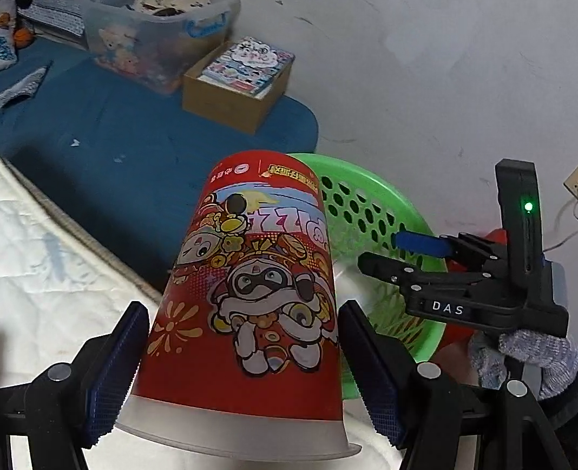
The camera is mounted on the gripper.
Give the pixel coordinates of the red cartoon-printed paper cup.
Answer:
(253, 302)
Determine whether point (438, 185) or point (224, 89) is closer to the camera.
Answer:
Point (224, 89).
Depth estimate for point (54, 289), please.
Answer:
7.6 inches.
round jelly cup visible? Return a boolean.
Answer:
False
